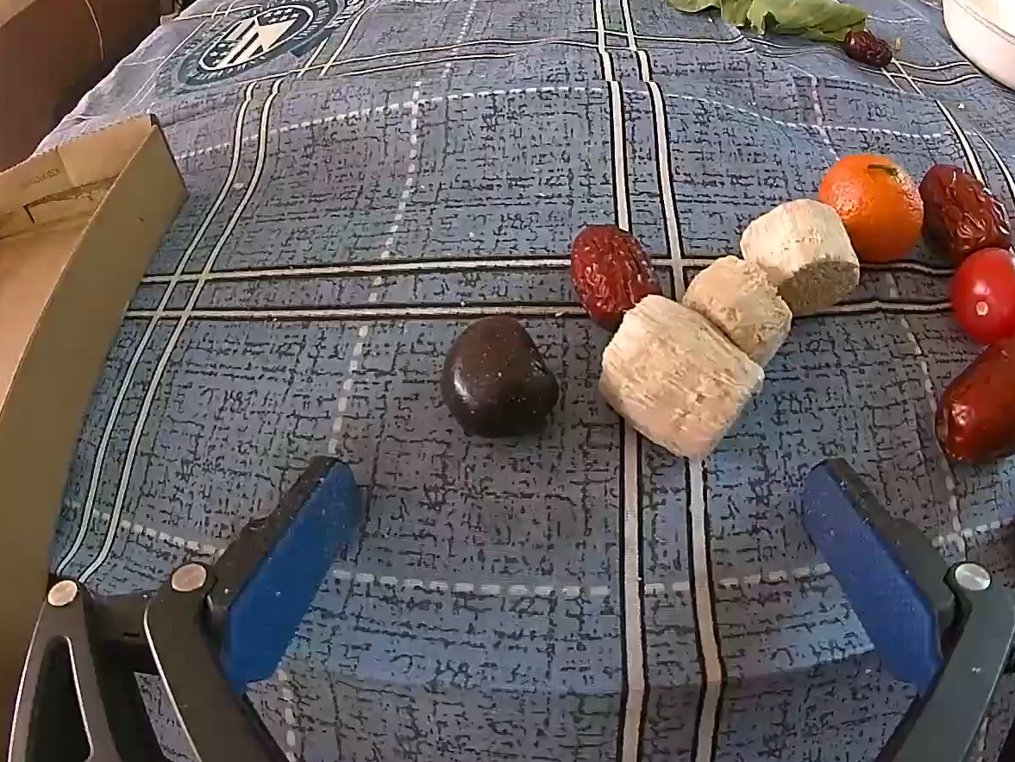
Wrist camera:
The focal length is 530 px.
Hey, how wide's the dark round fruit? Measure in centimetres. Approximately 2.4 cm
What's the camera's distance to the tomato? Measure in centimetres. Approximately 11.8 cm
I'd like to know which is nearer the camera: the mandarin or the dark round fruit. The dark round fruit
